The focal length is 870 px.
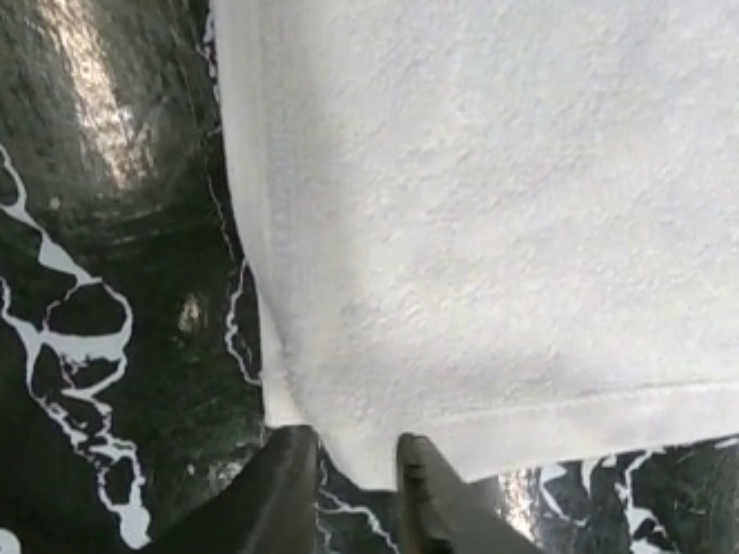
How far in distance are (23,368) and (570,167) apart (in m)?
0.123

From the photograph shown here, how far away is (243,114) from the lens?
0.157m

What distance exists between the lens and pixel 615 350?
200 millimetres

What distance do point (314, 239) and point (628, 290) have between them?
0.237 feet

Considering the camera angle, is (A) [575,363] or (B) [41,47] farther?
(A) [575,363]

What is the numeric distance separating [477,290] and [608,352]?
37 millimetres

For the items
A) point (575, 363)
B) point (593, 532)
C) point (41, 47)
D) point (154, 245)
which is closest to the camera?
point (41, 47)

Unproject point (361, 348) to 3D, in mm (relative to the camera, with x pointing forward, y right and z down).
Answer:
(189, -2, 16)

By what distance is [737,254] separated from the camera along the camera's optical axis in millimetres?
191

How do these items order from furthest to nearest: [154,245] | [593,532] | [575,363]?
[593,532]
[575,363]
[154,245]

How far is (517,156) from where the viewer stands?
0.572 ft

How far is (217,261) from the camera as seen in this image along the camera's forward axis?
0.179 meters

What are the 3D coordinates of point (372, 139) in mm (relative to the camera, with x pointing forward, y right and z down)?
(166, 1, -26)

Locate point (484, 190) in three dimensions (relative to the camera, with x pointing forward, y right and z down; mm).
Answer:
(177, 23, -17)

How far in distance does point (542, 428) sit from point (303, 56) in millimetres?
106

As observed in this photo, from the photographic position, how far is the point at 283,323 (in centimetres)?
18.2

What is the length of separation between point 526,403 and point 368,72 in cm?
8.8

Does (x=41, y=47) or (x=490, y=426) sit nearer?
(x=41, y=47)

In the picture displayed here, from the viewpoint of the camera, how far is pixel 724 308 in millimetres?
197

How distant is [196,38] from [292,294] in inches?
2.05

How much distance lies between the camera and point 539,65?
6.53 inches

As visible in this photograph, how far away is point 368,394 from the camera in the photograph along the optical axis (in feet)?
0.645
